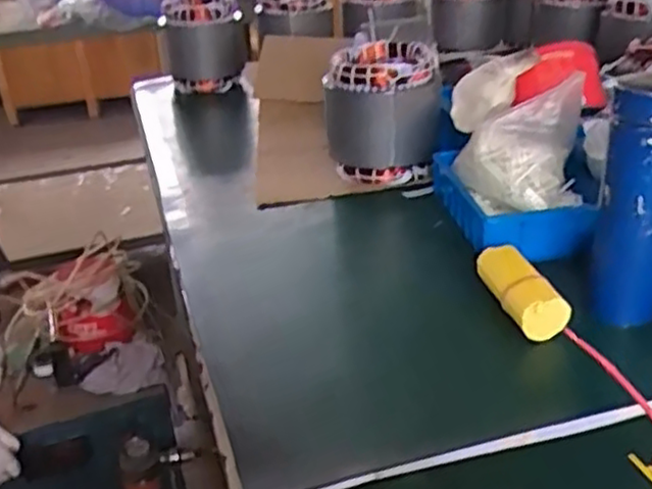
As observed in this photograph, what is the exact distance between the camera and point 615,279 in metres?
0.663

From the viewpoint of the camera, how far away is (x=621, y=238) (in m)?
0.645

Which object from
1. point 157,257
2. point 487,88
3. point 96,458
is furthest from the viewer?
point 157,257

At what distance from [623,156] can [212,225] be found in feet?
1.673

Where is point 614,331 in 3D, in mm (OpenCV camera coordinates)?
(271, 81, 681)

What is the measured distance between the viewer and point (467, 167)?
861 mm

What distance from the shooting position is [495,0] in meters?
1.622

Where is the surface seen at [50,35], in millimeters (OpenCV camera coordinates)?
(-682, -518, 1790)

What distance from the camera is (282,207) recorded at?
37.57 inches

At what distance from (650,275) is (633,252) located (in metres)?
0.030

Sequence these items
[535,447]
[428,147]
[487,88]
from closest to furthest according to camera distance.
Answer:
[535,447]
[487,88]
[428,147]

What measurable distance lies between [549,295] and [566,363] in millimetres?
62

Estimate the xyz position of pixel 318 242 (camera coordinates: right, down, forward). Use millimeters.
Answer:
(-9, -3, 891)

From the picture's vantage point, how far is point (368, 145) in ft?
3.281

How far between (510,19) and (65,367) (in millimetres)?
1192

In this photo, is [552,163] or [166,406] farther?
[166,406]

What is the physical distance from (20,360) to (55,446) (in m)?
0.245

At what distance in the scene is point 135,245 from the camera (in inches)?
85.03

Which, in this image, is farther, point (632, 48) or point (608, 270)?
point (632, 48)

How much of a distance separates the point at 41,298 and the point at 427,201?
724 millimetres

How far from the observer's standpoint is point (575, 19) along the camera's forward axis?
1502 millimetres

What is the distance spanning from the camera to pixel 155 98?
59.83 inches

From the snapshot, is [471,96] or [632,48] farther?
[632,48]
